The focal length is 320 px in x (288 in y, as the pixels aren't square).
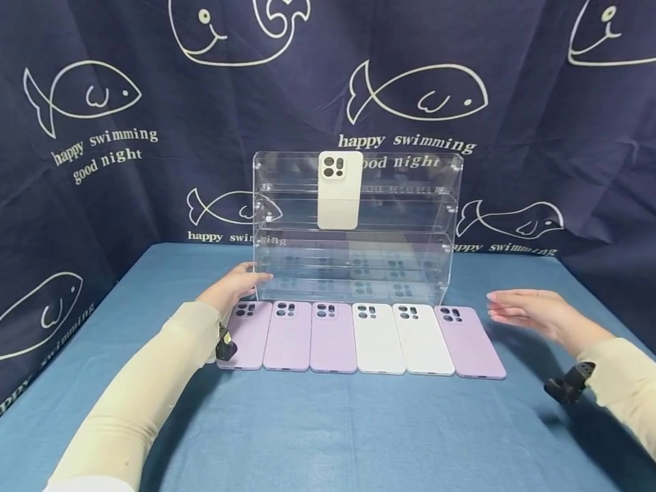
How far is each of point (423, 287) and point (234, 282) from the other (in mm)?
384

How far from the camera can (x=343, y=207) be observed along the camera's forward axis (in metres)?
0.590

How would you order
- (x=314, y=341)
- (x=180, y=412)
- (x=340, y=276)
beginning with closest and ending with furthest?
1. (x=180, y=412)
2. (x=314, y=341)
3. (x=340, y=276)

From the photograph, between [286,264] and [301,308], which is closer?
[301,308]

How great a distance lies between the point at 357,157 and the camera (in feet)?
1.819

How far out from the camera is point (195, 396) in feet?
1.516

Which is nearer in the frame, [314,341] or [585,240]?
[314,341]

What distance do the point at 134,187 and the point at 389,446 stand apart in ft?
2.433

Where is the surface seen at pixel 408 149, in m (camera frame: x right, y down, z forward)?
(0.158, -0.212, 0.655)

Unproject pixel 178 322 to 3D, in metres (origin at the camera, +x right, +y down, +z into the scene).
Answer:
(-0.199, 0.114, 0.412)

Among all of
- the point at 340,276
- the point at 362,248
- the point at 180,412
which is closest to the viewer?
the point at 180,412

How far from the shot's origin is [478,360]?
0.539 meters

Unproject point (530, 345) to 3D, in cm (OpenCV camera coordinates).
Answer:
(34.1, 18.6, 57.9)

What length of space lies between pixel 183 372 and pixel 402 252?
0.547 m

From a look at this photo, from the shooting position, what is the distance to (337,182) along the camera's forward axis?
0.569 meters

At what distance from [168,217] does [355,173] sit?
1.631 ft

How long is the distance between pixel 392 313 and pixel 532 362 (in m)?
0.229

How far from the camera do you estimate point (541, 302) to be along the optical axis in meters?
0.496

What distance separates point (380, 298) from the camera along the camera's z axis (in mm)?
648

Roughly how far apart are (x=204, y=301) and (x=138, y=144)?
44.5cm

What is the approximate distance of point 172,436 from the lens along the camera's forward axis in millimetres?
417

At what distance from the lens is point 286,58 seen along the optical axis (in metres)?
0.530
